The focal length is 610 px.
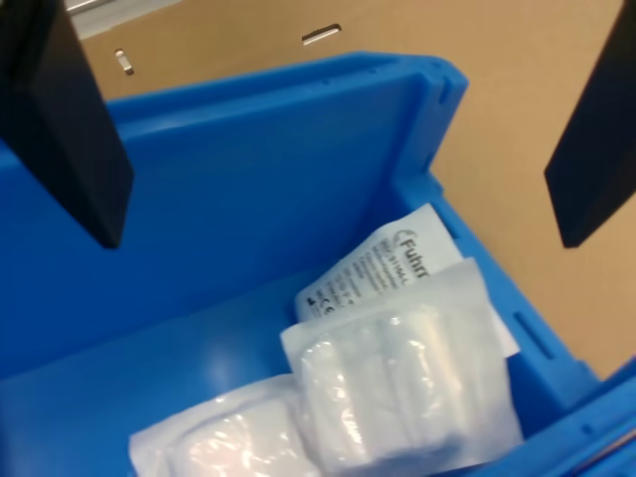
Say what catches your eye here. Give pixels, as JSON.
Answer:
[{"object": "white sealed packets", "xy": [397, 388]}]

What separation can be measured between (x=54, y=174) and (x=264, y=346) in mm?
206

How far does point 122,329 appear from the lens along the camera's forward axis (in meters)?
0.285

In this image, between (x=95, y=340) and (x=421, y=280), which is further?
(x=95, y=340)

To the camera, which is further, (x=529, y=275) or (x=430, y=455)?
(x=529, y=275)

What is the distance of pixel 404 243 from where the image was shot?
25.6 cm

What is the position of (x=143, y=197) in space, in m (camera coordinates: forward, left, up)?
(0.212, 0.061, 0.014)

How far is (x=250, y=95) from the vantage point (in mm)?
208

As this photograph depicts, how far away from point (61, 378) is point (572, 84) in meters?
0.331

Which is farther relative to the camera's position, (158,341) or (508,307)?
(158,341)

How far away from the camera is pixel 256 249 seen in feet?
0.911

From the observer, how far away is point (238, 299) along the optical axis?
30.4 cm

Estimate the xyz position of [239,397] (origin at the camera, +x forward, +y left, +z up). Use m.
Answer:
(0.265, 0.035, -0.069)

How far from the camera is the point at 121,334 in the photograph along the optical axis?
28.8 cm

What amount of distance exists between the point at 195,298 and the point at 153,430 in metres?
0.061

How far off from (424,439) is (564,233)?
112mm

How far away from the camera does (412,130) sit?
9.97 inches

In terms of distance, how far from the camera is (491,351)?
220 mm
